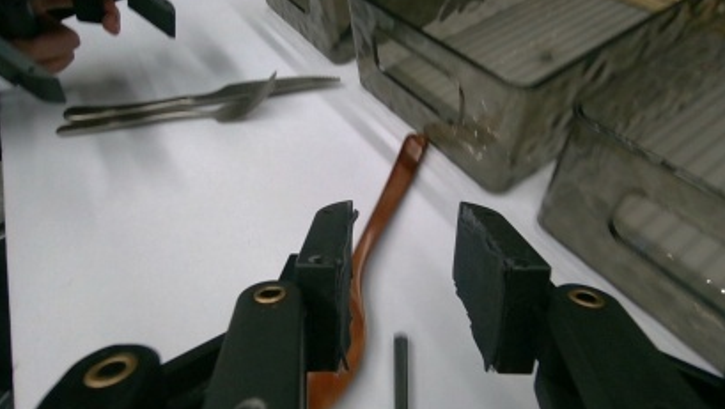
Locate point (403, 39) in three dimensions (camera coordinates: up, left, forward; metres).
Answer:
(0.094, -0.023, 0.218)

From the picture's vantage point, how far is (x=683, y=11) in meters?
0.20

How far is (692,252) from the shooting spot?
0.612 feet

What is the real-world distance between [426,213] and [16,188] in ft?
0.97

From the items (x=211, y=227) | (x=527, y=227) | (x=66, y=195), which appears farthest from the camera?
(x=66, y=195)

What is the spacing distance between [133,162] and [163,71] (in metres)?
0.12

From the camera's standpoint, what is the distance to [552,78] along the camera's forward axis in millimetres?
168

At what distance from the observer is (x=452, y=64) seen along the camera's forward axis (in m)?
0.19

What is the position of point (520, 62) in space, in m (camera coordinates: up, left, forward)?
(0.111, -0.123, 0.297)

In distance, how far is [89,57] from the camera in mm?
388

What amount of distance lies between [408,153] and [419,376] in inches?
5.18

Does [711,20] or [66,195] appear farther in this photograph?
[66,195]

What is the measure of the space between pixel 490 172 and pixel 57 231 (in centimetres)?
27.7

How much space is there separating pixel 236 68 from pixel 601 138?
29.8 centimetres

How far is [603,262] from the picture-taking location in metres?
0.18

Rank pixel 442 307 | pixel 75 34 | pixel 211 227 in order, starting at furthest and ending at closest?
pixel 75 34, pixel 211 227, pixel 442 307

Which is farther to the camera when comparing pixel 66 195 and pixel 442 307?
pixel 66 195

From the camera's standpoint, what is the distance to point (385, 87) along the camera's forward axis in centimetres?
26.7

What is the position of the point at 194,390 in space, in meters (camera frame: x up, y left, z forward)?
(-0.031, 0.028, 0.065)

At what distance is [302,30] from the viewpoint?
35.1 centimetres

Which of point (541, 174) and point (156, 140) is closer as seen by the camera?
point (541, 174)

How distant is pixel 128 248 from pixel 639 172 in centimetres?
26.8

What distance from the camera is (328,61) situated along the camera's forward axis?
1.092 feet
